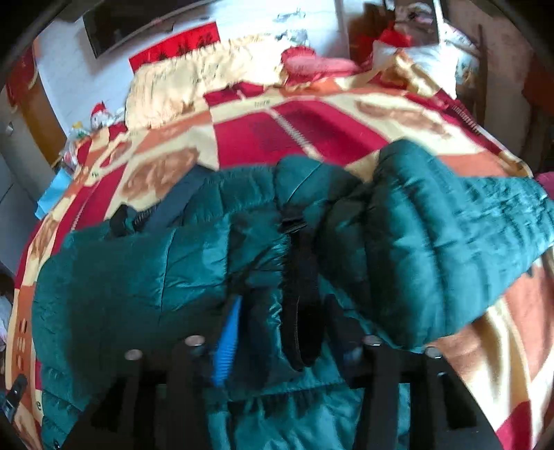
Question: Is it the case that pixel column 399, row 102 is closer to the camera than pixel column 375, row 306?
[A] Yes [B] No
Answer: B

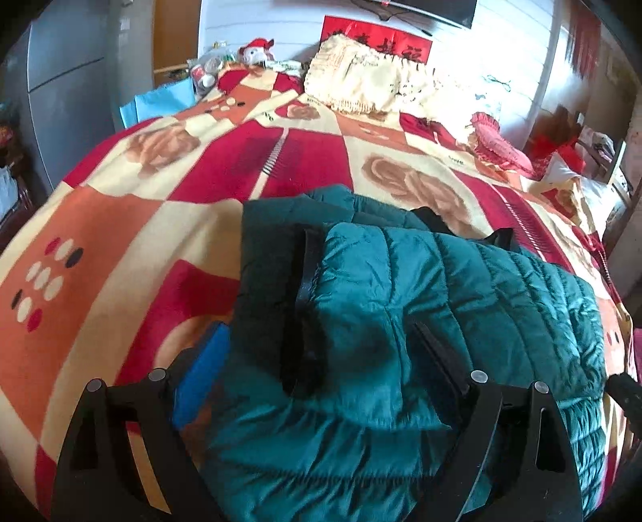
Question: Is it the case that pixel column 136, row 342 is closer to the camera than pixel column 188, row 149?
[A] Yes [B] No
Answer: A

